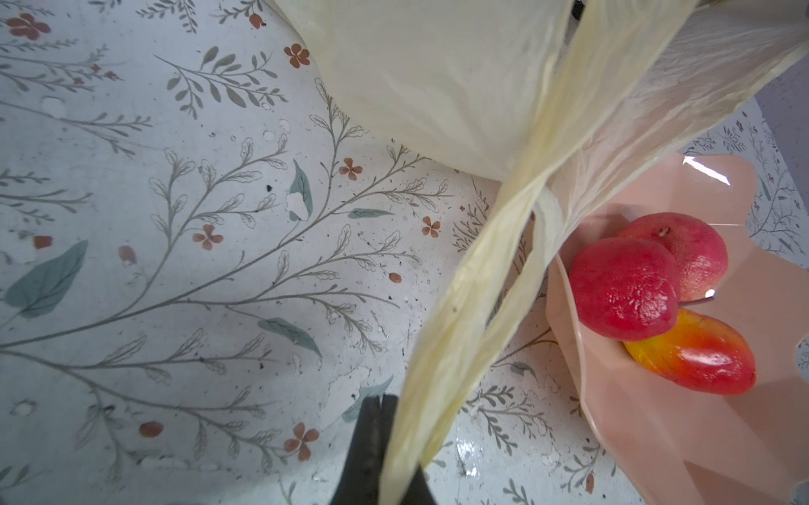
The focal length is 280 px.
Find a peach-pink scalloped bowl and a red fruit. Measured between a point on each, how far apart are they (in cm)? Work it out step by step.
Peach-pink scalloped bowl: at (697, 447), depth ≈ 17.7 cm
Red fruit: at (625, 285), depth ≈ 16.1 cm
Gap in the image plane ≈ 11.4 cm
Depth gap = 17.7 - 16.1 = 1.6 cm
Total distance = √(gap in the image plane² + depth gap²) = √(11.4² + 1.6²) = 11.5 cm
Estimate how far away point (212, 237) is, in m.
0.145
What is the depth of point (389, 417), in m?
0.079
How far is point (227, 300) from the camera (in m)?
0.140
